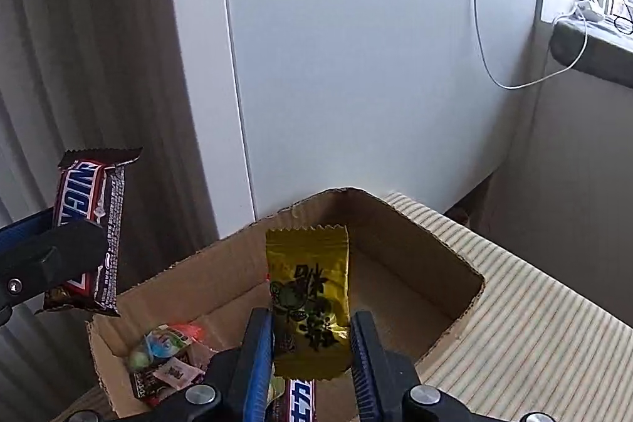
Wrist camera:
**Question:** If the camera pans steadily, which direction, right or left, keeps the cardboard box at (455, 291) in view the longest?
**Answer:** right

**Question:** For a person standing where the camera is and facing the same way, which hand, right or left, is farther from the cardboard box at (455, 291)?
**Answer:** left

